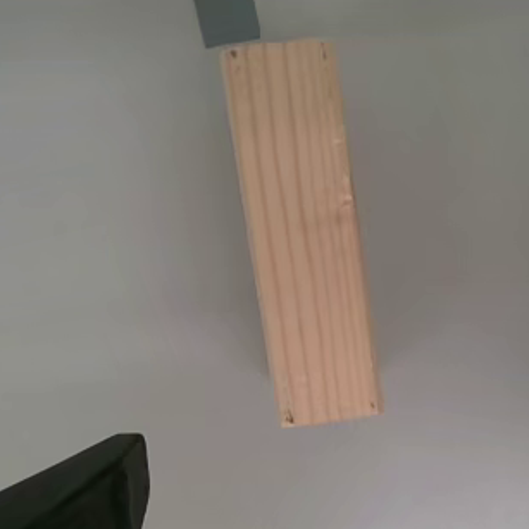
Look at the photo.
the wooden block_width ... 3.5 centimetres.
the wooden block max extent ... 11.9 centimetres.
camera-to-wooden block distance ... 20.9 centimetres.
